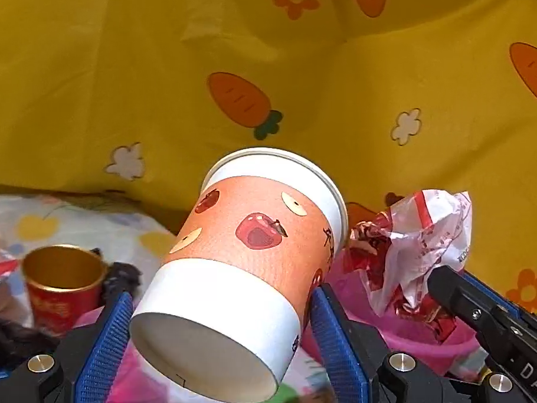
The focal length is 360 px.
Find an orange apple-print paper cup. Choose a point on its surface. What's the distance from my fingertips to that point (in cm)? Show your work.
Where the fingertips would meet: at (221, 298), depth ≈ 13.1 cm
Orange apple-print paper cup: at (218, 320), depth ≈ 9.2 cm
Ahead = object depth - fingertip depth = 9.2 - 13.1 = -3.9 cm
Right of the fingertips ≈ -0.1 cm
Down from the fingertips ≈ -0.4 cm
Total distance = √(ahead² + right² + down²) = √((-3.9)² + (-0.1)² + (-0.4)²) = 3.9 cm
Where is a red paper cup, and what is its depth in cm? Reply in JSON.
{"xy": [64, 277], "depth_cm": 30.7}
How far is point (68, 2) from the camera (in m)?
0.357
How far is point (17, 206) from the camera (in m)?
0.471
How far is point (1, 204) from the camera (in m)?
0.461
